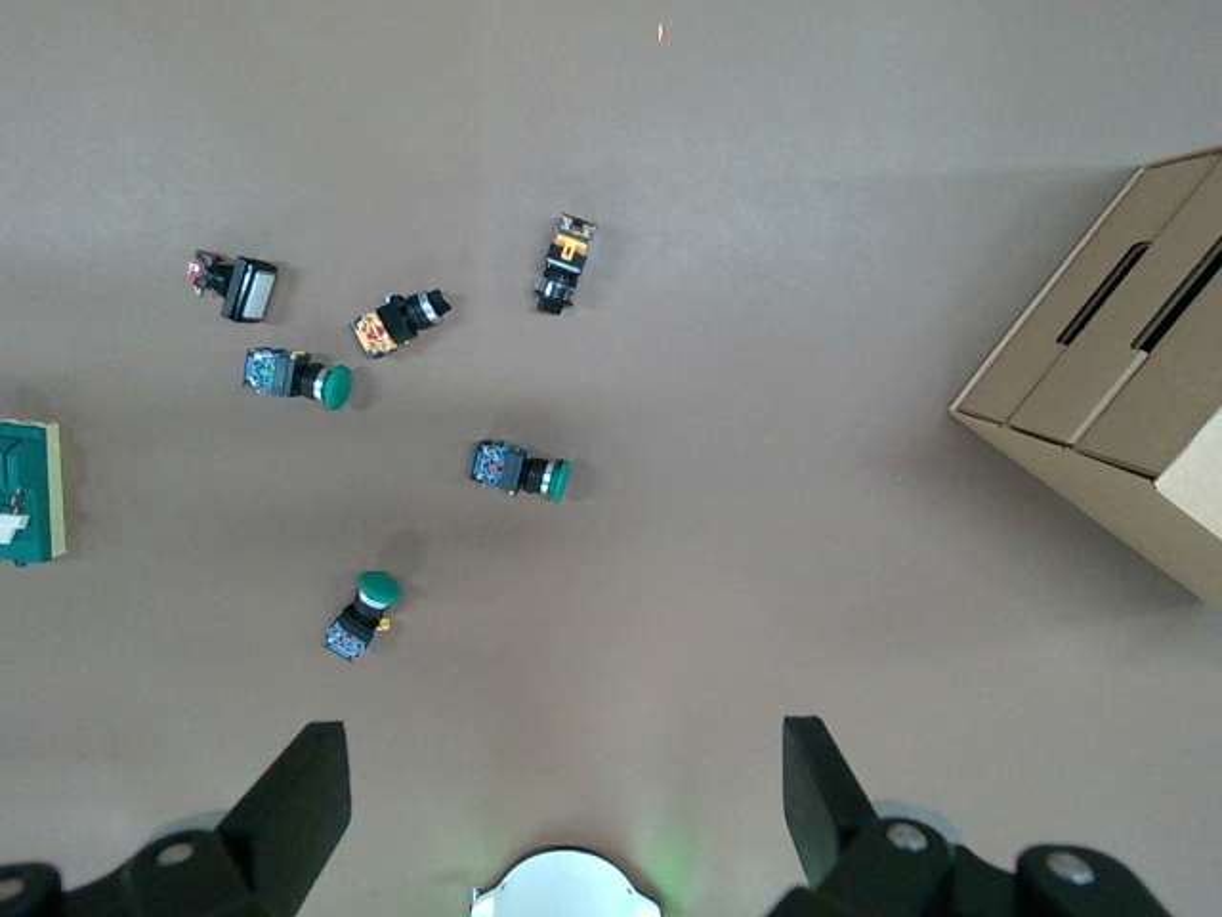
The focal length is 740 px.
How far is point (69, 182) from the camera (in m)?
0.592
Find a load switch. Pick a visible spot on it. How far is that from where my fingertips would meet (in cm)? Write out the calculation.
Where the fingertips would meet: at (566, 730), depth ≈ 16.4 cm
Load switch: at (29, 493), depth ≈ 61.5 cm
Forward = object depth − fingertip depth = 61.5 − 16.4 = 45.1 cm
Right of the fingertips ≈ -48.2 cm
Down from the fingertips ≈ -3.3 cm
Distance = √(forward² + right² + down²) = √(45.1² + (-48.2)² + (-3.3)²) = 66.1 cm
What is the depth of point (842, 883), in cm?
9.4
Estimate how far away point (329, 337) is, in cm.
61.8
